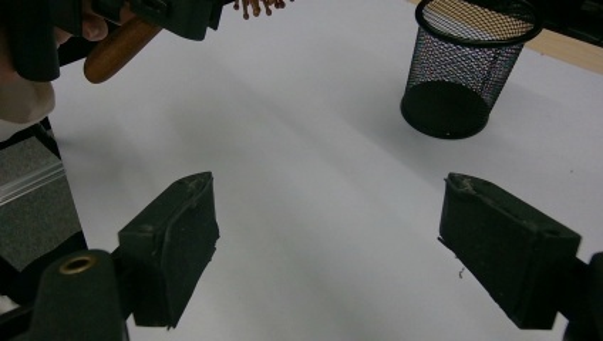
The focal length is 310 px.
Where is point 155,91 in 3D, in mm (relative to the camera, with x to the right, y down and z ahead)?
(-176, -95, 373)

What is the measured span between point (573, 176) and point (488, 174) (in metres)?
0.065

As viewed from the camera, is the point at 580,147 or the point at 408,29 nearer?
the point at 580,147

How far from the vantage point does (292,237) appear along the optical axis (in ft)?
0.785

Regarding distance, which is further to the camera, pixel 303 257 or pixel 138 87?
pixel 138 87

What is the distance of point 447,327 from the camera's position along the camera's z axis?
0.629 feet

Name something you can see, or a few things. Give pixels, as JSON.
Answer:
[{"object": "mesh cup", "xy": [465, 76]}]

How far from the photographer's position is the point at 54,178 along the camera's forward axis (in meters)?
1.209

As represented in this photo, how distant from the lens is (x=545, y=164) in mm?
261

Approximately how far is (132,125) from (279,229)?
21.5 centimetres

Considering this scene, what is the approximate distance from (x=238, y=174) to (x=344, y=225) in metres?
0.108

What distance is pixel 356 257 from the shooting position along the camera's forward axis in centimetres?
22.5

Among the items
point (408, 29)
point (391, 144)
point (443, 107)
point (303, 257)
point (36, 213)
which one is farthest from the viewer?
point (36, 213)

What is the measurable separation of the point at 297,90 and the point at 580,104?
0.283 metres

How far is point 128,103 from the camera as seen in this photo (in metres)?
0.365

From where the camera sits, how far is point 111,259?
2.47 inches

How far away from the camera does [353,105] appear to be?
1.074 feet

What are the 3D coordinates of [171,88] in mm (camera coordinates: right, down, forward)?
(-158, -99, 374)
